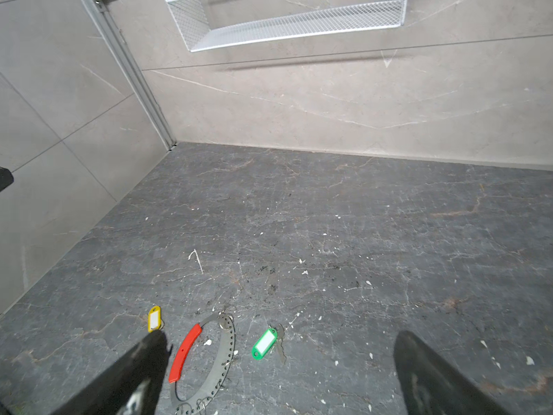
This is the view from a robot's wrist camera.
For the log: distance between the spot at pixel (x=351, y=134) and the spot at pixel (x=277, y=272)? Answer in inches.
15.8 inches
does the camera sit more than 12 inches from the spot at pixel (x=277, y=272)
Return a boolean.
true
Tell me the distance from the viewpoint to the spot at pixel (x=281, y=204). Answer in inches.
22.1 inches
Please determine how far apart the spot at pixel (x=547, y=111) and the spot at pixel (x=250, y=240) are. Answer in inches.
25.0 inches
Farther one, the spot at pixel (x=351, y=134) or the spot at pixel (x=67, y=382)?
the spot at pixel (x=351, y=134)
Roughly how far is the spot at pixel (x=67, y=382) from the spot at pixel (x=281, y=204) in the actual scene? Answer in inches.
19.1 inches
